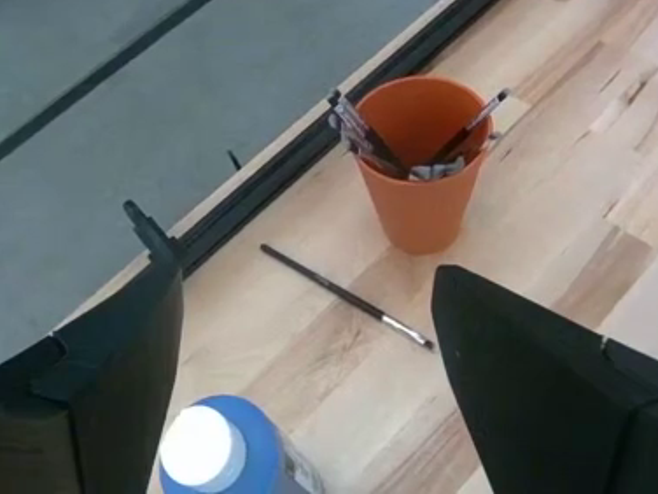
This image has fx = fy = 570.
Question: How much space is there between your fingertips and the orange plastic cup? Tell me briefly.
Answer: Approximately 275 mm.

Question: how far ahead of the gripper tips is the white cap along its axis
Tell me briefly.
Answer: Looks like 62 mm.

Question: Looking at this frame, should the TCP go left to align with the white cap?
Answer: yes

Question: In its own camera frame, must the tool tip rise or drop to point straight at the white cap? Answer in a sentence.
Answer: It's down.

